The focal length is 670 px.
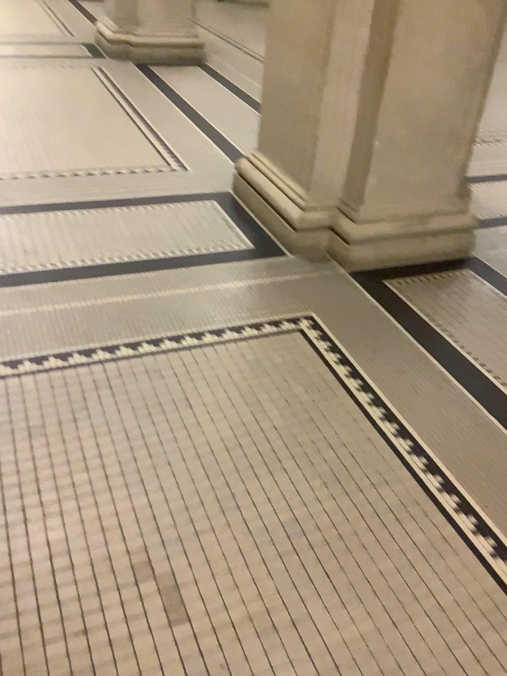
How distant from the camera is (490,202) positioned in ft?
13.0

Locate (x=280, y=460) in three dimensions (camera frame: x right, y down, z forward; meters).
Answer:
(0.08, 0.36, 1.99)

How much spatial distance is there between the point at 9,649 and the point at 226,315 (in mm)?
1448

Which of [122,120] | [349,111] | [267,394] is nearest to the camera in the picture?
[267,394]

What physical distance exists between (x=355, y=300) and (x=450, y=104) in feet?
3.15

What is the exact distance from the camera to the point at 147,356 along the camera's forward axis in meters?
2.38

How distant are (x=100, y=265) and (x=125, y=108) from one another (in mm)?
2416

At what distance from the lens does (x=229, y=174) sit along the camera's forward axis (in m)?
3.90

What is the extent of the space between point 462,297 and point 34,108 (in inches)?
132

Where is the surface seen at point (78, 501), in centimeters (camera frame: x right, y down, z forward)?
(-46, 43, 180)

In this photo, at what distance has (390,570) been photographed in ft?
5.56

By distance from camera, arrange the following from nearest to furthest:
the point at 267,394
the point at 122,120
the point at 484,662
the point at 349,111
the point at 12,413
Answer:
1. the point at 484,662
2. the point at 12,413
3. the point at 267,394
4. the point at 349,111
5. the point at 122,120

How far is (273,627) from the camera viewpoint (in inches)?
60.8

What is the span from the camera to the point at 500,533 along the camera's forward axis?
1.82 m

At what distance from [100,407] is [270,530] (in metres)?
0.70

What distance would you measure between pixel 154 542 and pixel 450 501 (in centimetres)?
83

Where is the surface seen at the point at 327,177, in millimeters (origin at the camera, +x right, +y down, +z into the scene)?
(337, -733, 3026)

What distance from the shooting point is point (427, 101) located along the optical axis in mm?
2822

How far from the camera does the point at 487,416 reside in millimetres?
2238

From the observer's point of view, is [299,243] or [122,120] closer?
[299,243]

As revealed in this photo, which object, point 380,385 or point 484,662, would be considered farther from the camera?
point 380,385

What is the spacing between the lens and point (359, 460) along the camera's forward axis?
2.02m

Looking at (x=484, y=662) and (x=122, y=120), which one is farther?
(x=122, y=120)
